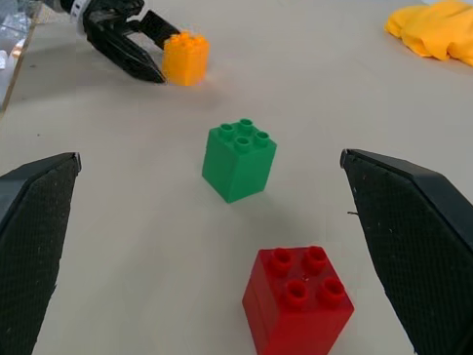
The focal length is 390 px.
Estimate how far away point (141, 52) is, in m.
0.359
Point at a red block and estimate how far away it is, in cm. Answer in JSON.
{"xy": [299, 308], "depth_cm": 14.3}
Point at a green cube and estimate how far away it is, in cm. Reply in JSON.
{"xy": [238, 151], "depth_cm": 22.8}
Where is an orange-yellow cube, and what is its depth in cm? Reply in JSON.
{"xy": [186, 52], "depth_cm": 35.5}
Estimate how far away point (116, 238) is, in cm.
20.7
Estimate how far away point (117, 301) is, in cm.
17.5
